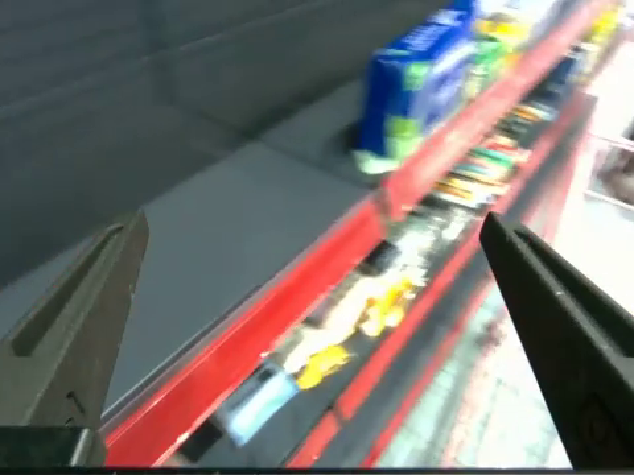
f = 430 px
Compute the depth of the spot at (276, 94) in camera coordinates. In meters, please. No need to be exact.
0.56 meters
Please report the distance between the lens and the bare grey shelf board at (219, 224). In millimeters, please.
357 millimeters
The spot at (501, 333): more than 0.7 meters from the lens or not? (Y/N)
Y
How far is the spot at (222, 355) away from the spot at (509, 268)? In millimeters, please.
208 millimeters
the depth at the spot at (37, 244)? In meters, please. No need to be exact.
0.34 meters
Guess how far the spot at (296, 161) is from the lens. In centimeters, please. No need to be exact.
43 centimeters
